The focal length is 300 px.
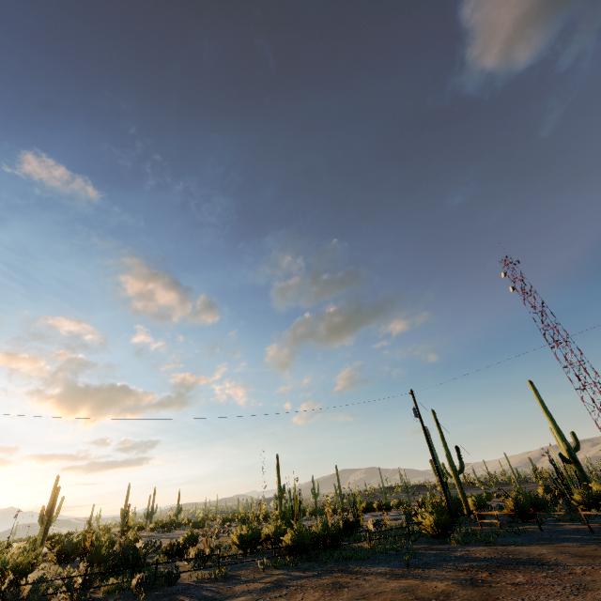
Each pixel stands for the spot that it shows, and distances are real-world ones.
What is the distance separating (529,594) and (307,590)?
640 cm

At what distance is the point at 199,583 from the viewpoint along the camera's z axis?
42.2ft

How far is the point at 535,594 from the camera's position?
7094mm

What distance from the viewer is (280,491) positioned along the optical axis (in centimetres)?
5400

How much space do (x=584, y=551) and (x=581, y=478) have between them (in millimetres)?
15582

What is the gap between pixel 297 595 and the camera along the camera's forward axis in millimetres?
9492

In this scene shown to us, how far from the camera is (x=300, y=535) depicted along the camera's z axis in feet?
52.2

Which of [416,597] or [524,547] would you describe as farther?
[524,547]

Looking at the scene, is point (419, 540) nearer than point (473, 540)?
No

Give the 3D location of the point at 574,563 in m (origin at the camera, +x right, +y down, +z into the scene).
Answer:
(8.67, 8.34, 9.52)

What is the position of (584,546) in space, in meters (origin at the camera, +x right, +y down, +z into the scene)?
(11.28, 9.75, 11.93)

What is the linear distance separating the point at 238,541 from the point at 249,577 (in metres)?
7.01

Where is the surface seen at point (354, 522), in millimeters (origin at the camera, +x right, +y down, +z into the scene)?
(3807, 15659, 21188)

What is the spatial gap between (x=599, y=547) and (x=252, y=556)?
17.1 m

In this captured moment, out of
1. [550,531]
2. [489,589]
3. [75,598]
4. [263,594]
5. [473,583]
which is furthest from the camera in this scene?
[550,531]

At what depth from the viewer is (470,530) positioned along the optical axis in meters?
16.6

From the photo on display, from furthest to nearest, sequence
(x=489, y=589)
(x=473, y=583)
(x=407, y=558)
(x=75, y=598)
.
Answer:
1. (x=75, y=598)
2. (x=407, y=558)
3. (x=473, y=583)
4. (x=489, y=589)

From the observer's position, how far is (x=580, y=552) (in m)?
11.1

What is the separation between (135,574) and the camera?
15.2 meters

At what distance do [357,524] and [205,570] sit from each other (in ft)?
35.4

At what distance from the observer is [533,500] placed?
23.0 m

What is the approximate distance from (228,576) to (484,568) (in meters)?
10.7

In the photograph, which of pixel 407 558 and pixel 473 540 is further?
pixel 473 540
